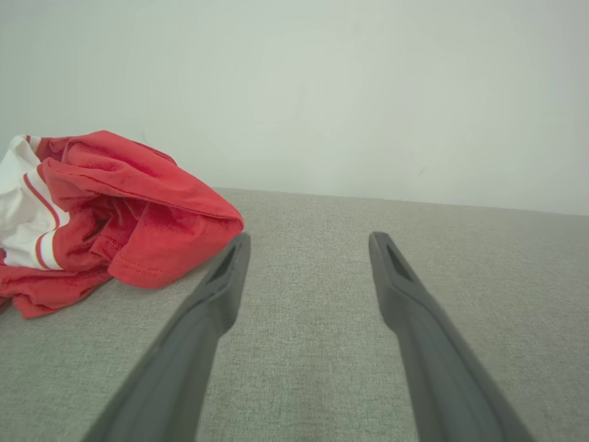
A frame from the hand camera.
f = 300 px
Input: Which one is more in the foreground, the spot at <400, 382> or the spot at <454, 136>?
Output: the spot at <400, 382>
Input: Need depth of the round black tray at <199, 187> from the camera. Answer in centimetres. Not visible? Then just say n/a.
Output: n/a
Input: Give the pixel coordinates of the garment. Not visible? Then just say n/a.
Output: <84, 221>
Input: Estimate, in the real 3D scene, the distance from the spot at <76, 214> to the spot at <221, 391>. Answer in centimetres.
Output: 19.2 cm
